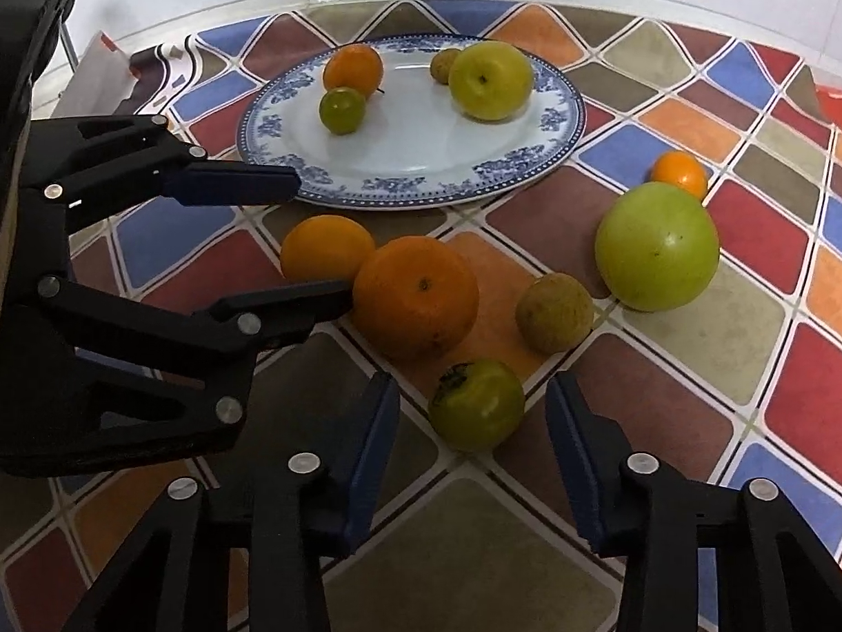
1. To wedge a folded napkin into the gap between the large yellow-green fruit at (656, 239) and the orange fruit at (414, 292), which side of the large yellow-green fruit at (656, 239) should it go against, from the camera's view: left or right?
left
2. In an unaltered print of this photo, which half, right or left, should you tell a friend to check for the large yellow-green fruit at (656, 239)?
right
3. Would swinging the camera right bring the patterned cloth at (832, 367) closer to the middle of the image?
yes
